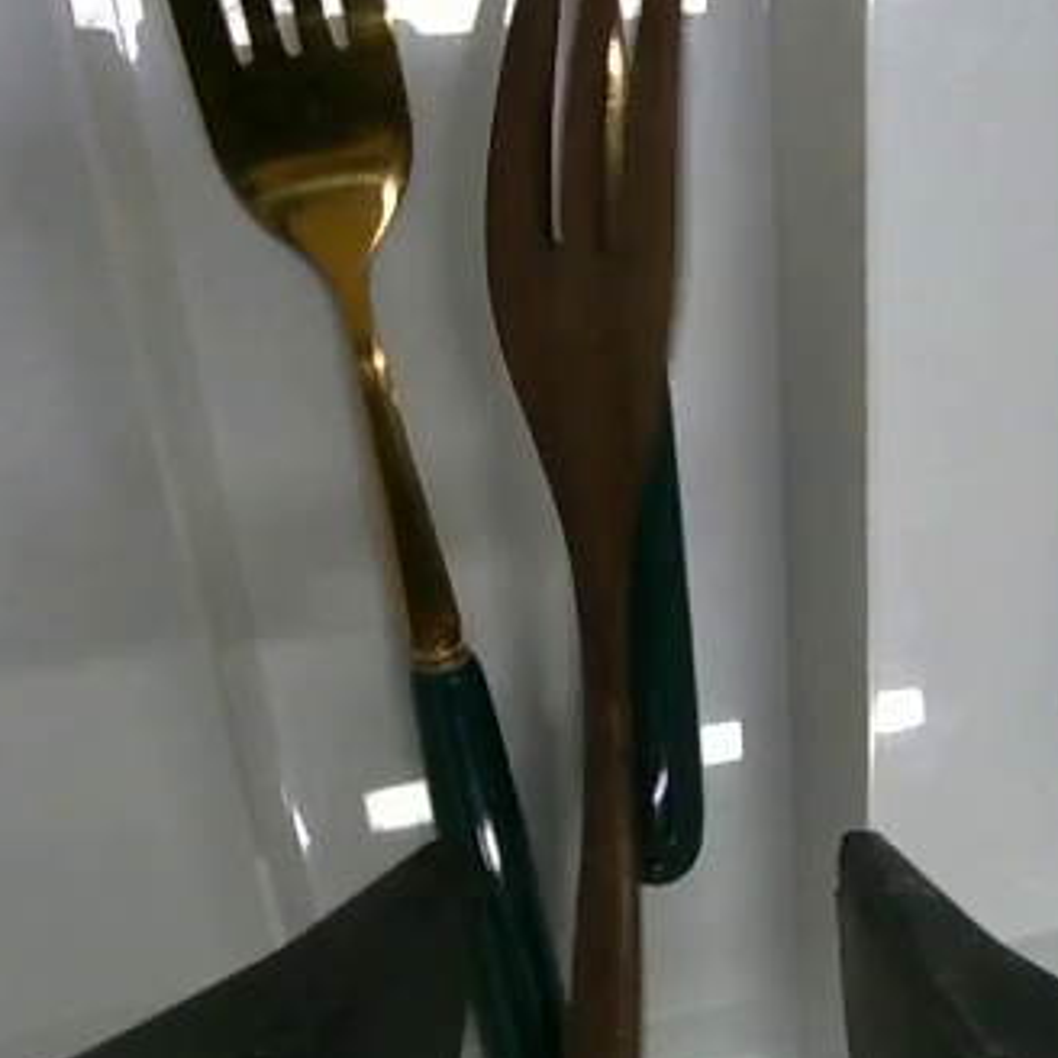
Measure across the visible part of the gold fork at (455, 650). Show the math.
Actual size ≈ 14.0 cm
Opposite edges: (292, 49), (560, 1032)
Apparent size = √((560 − 292)² + (1032 − 49)²) = 1019 px
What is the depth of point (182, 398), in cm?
15.7
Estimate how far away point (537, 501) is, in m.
0.174
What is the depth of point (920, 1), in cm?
16.2
